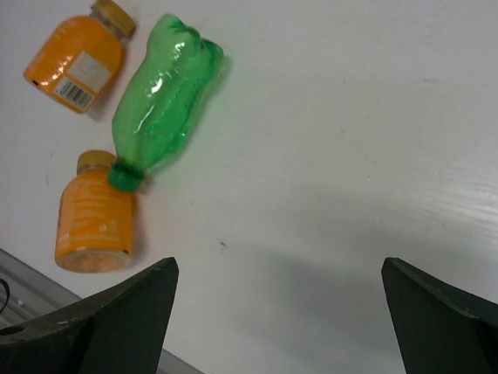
**Question:** Which direction in the image, down or up, should the yellow cap at pixel (126, 25) be moved toward the green plastic bottle at pixel (155, 118)? Format: JSON
**Answer:** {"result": "down"}

**Question:** Would a person carrying the green plastic bottle at pixel (155, 118) over to the orange bottle at pixel (80, 58) have to move it toward the right or the left side of the photo? Format: JSON
**Answer:** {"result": "left"}

**Question:** quick one: in the image, would the green plastic bottle at pixel (155, 118) go down or up to get to the orange bottle at pixel (80, 58)? Format: JSON
**Answer:** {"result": "up"}

